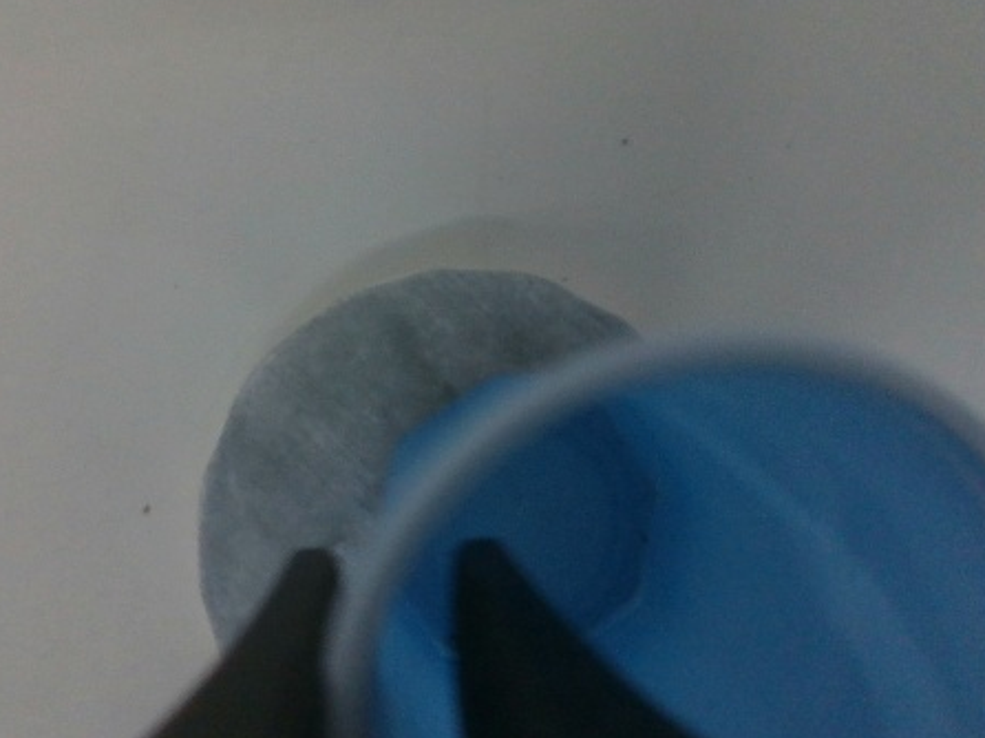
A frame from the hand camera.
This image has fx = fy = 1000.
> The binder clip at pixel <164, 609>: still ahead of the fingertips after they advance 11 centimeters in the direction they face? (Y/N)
Not found
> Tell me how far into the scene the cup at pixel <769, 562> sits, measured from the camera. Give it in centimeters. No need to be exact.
17
